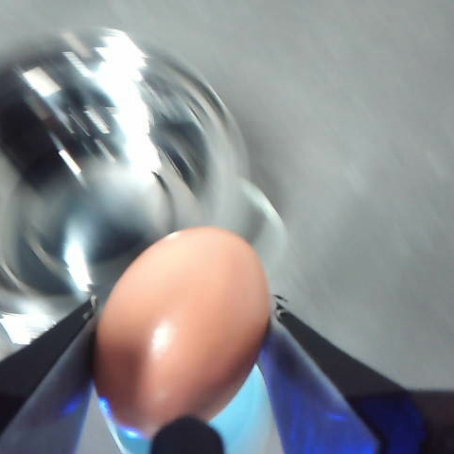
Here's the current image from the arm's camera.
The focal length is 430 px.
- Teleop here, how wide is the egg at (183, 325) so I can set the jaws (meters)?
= 0.040
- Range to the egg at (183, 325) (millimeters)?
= 96
